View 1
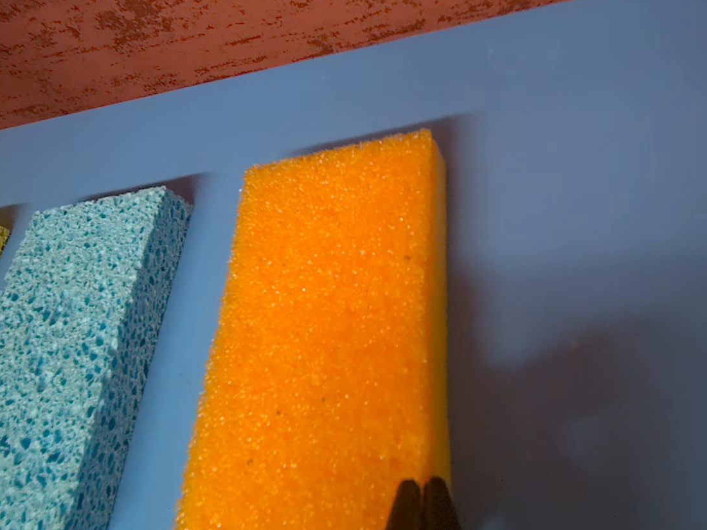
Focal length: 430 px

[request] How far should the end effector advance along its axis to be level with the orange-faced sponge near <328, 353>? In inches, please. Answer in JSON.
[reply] {"answer_in": 1.2}
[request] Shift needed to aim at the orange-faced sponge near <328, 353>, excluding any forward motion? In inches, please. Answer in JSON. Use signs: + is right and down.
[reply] {"right_in": -0.8, "down_in": -0.6}
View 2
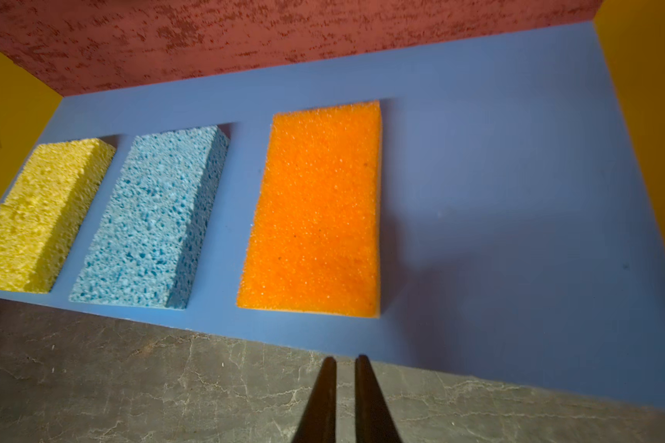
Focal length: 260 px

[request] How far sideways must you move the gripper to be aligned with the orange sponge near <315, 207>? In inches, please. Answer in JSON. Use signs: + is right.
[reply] {"right_in": -0.5}
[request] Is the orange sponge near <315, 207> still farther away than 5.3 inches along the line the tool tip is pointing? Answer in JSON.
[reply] {"answer": false}
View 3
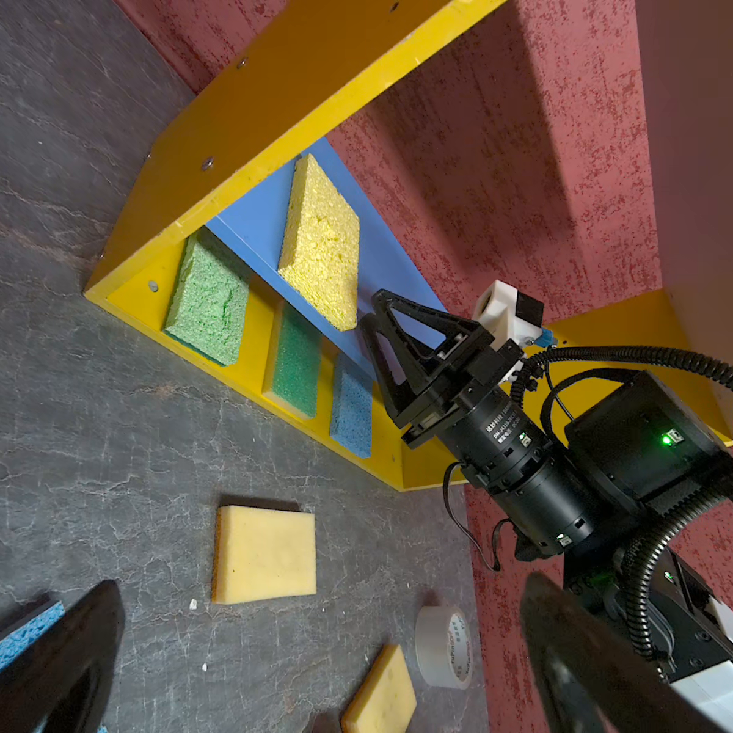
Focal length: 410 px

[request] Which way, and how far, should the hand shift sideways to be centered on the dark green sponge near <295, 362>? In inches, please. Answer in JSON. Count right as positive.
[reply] {"right_in": -1.0}
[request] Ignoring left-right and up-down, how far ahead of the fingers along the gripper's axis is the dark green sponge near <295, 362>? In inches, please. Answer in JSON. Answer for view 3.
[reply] {"answer_in": 13.9}
